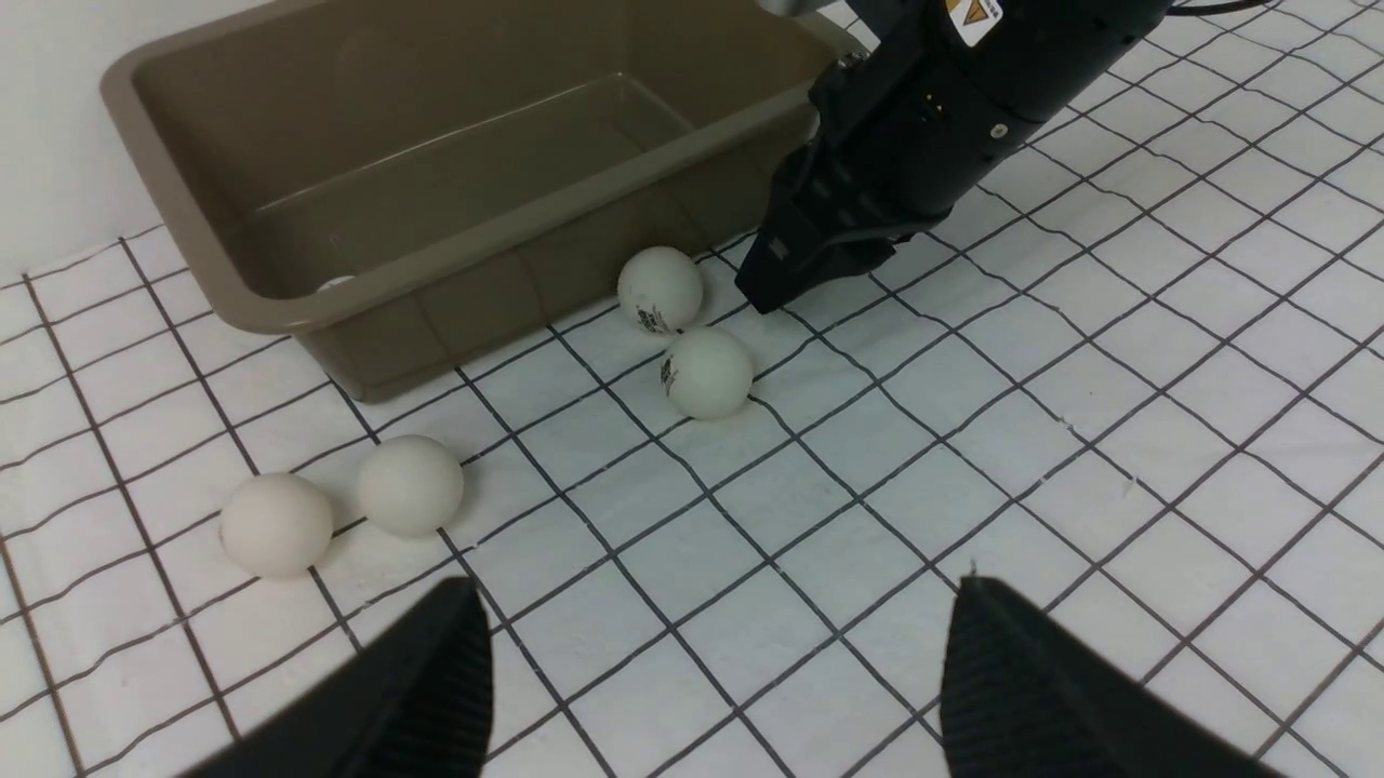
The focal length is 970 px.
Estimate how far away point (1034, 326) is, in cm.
45.8
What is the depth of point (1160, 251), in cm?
49.0
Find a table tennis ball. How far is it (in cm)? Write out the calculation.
Location: (276, 514)
Endpoints: (276, 473), (276, 577)
Size in pixels = 577 - 473 = 104 px
Actual size ≈ 3.9 cm
Depth = focal length × actual size / size in pixels = 970 × 3.9 / 104 = 36.4 cm
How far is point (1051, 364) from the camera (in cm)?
44.3
